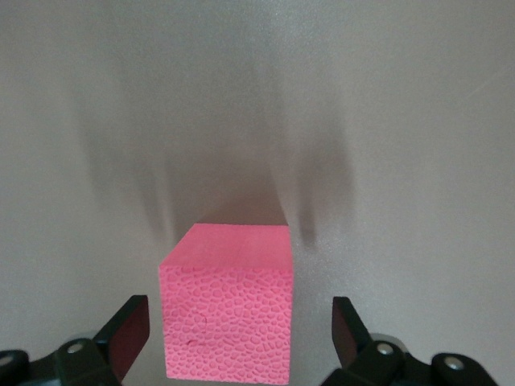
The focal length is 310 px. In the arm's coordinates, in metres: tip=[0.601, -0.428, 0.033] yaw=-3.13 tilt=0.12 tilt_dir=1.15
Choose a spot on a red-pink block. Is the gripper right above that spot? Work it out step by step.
Red-pink block: at (227, 318)
Where the gripper would land: (240, 314)
Error right in the image: about -0.004 m
Error up in the image: about 0.012 m
Image right, in the arm's axes = (cos(yaw), sin(yaw)) = (cos(-3.13), sin(-3.13)) = (-1.000, -0.012)
Image up, in the arm's axes = (-sin(yaw), cos(yaw)) = (0.012, -1.000)
Move = error right * image right + error up * image up = -0.004 * (-1.000, -0.012) + 0.012 * (0.012, -1.000) = (0.004, -0.012) m
New position = tip + move = (0.601, -0.428) + (0.004, -0.012) = (0.605, -0.440) m
Distance to move = sqrt(0.004^2 + (-0.012)^2) = 0.013 m
Lined up (within 0.02 m)? 0.013 < 0.02, so yes
